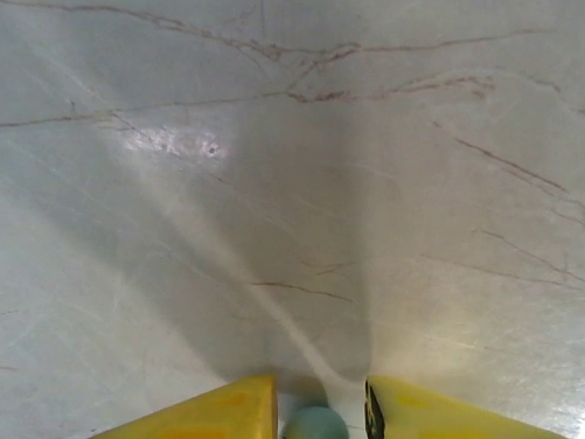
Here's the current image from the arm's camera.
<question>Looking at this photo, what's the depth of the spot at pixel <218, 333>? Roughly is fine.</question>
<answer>Close to 0.09 meters.</answer>
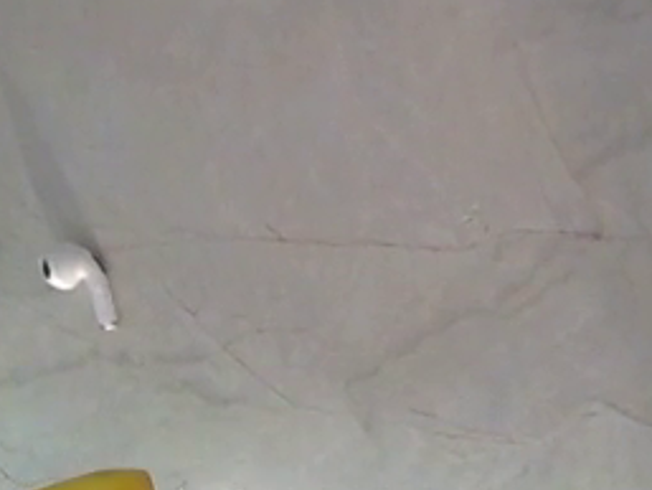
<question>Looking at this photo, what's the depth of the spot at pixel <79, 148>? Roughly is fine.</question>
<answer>Close to 0.34 meters.</answer>
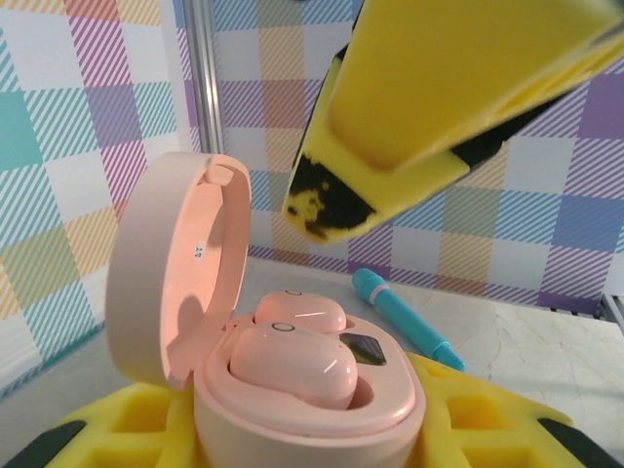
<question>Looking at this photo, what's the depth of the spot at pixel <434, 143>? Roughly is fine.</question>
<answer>Close to 0.06 meters.</answer>
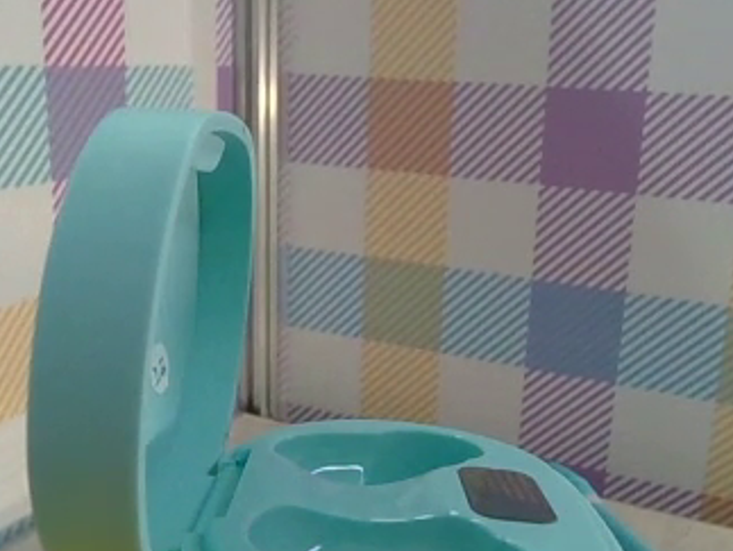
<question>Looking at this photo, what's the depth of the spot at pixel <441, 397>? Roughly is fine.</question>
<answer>Close to 0.90 meters.</answer>
